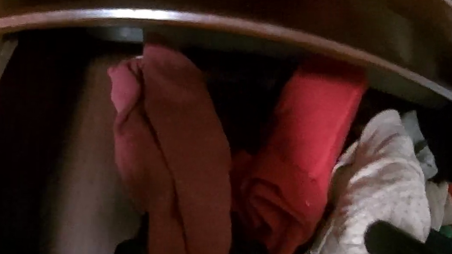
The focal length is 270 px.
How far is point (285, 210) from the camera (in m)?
0.119
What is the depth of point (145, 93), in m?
0.104
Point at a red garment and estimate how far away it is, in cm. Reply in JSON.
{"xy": [170, 140], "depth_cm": 9.2}
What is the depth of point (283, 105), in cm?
14.8
